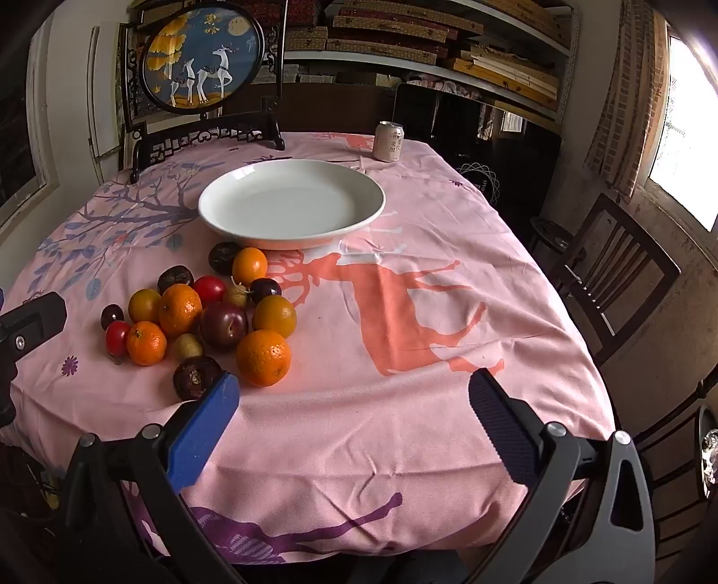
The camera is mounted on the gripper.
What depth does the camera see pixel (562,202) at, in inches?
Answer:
approximately 46.3 in
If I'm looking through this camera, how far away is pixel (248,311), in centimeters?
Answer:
approximately 23.4 cm
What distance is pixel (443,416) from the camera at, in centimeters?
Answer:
approximately 18.0 cm
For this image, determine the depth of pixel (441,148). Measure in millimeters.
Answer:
approximately 1161 mm
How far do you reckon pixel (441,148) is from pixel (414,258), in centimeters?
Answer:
approximately 112.6 cm
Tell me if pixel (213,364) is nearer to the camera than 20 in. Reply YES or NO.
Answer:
YES
